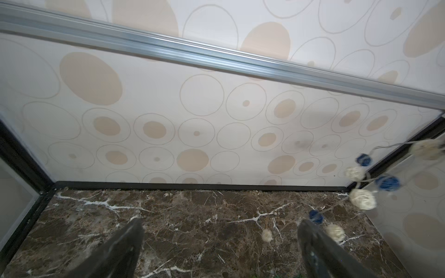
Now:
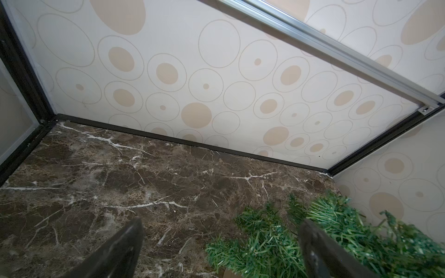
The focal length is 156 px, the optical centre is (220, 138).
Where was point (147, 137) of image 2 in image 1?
[146, 189]
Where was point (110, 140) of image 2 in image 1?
[107, 202]
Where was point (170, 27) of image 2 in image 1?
[148, 90]
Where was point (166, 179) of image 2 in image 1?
[167, 238]
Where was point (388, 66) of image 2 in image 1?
[395, 81]
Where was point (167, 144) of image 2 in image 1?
[166, 194]
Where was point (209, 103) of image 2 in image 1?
[204, 147]
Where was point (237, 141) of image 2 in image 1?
[240, 176]
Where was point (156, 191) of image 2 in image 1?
[156, 257]
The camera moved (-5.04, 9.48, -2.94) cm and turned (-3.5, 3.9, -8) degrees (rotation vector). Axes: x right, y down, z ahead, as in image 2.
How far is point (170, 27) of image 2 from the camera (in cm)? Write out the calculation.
In image 1: (148, 90)
Lens distortion: small, but non-square pixels can throw off triangulation
Depth by eye ~ 35.4 cm
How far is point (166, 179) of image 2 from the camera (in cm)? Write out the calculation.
In image 1: (167, 238)
Lens distortion: small, but non-square pixels can throw off triangulation
Depth by eye ~ 46.3 cm
